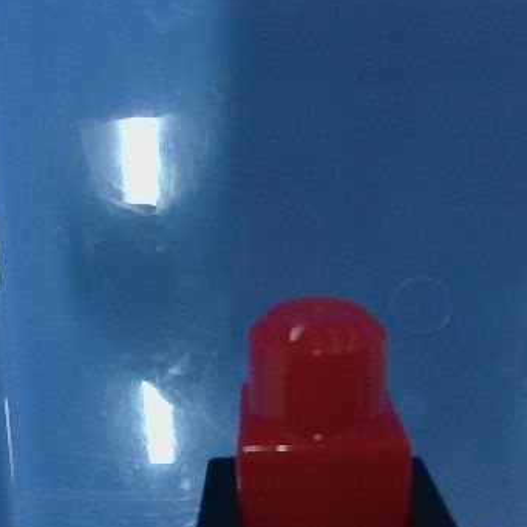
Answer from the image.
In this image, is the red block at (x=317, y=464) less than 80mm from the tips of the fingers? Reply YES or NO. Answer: YES
